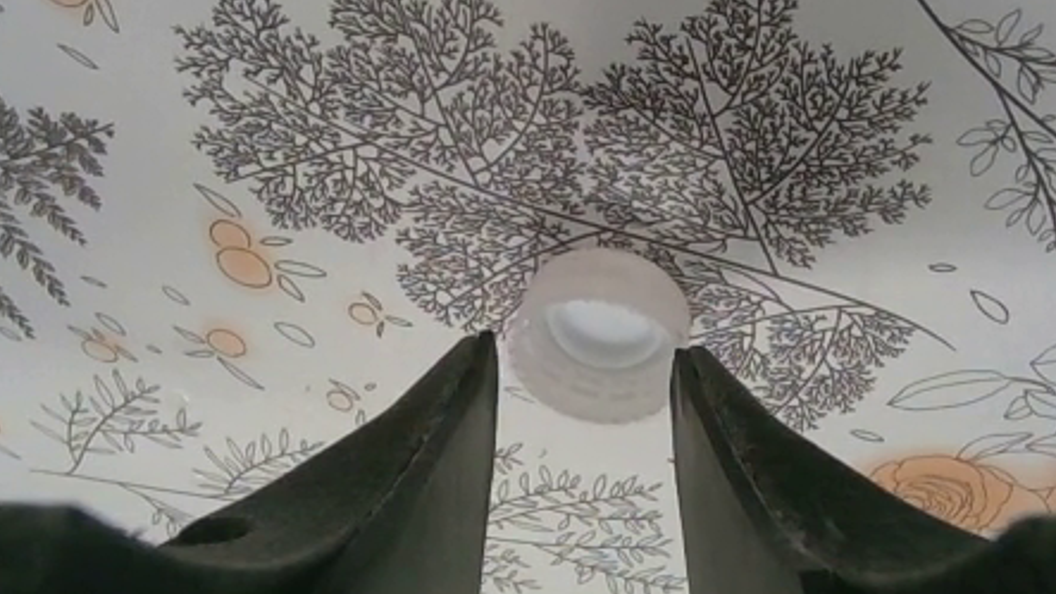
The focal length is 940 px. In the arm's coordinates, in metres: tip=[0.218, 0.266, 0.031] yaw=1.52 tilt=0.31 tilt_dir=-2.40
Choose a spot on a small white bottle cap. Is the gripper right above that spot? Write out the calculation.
Small white bottle cap: at (601, 320)
Where the gripper would land: (601, 302)
Error right in the picture ≈ -0.001 m
Error up in the picture ≈ -0.006 m
Picture right, in the arm's axes = (cos(yaw), sin(yaw)) = (cos(1.52), sin(1.52)) = (0.051, 0.999)
Picture up, in the arm's axes = (-sin(yaw), cos(yaw)) = (-0.999, 0.051)
Move = error right × picture right + error up × picture up = -0.001 × (0.051, 0.999) + (-0.006) × (-0.999, 0.051) = (0.006, -0.001) m
New position = tip + move = (0.218, 0.266) + (0.006, -0.001) = (0.224, 0.265) m
Distance to move = √(0.006² + (-0.001)²) = 0.006 m
Lined up (within 0.02 m)? 0.006 < 0.02, so yes
